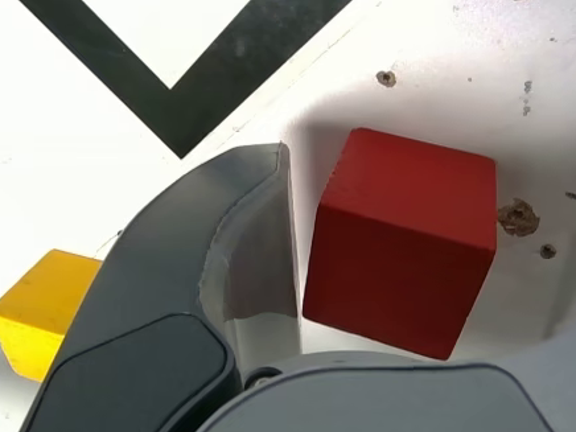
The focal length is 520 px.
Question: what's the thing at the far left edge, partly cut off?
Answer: It's a yellow block, partly hidden by the gripper.

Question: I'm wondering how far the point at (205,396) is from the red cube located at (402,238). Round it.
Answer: 6 cm

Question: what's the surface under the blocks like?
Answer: It's a white surface with a few brownish chips or holes and a thick black angled marking.

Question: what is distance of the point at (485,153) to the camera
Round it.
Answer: 14 cm

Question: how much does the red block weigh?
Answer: can't tell from a photo

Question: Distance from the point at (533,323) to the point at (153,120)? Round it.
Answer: 14 cm

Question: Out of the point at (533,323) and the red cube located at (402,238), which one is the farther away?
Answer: the point at (533,323)

